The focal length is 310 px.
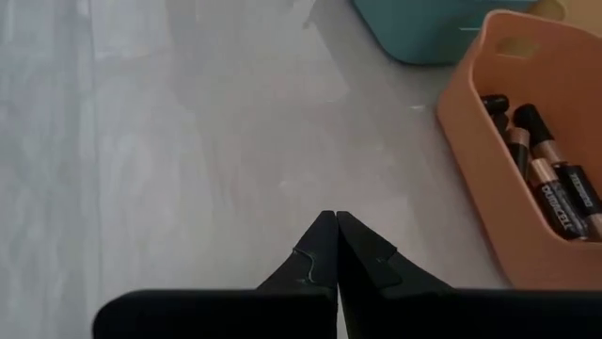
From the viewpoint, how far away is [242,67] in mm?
183

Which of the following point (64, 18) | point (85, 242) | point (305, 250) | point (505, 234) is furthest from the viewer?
point (64, 18)

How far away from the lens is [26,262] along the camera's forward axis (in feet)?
0.355

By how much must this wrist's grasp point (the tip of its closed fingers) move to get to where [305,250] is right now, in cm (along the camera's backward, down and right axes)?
(3.5, 0.1, -1.0)

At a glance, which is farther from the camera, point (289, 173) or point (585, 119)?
point (585, 119)

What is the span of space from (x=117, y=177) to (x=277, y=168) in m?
0.071

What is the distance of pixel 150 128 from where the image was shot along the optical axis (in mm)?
147

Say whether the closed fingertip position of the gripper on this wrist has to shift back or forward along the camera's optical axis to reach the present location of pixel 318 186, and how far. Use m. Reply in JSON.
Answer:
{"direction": "forward", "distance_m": 0.045}

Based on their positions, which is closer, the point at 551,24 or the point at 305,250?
the point at 305,250

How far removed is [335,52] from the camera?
21.3 centimetres

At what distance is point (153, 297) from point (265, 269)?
9.5cm

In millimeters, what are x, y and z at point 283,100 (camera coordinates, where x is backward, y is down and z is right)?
(-178, -41, -11)

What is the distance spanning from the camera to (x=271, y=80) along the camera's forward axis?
0.603 ft

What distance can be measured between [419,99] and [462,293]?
0.194 m

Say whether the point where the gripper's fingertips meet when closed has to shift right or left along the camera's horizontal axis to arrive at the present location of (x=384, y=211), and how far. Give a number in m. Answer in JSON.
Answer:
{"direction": "right", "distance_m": 0.031}

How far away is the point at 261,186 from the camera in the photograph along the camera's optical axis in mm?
147

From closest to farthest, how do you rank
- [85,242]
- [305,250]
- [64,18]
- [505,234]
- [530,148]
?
[305,250]
[85,242]
[505,234]
[64,18]
[530,148]

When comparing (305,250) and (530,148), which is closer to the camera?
(305,250)

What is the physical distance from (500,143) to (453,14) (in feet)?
0.280

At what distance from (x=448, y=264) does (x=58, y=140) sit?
0.188 metres

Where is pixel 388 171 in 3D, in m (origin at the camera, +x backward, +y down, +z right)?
(-0.170, 0.001, 0.047)

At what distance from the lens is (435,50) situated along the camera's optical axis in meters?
0.203

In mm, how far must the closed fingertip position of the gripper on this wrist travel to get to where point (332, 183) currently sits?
50

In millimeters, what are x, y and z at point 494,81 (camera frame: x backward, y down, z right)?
(-201, -59, 126)

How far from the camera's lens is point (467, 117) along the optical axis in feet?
0.535

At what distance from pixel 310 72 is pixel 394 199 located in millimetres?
95

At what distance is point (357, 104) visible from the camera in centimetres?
19.2
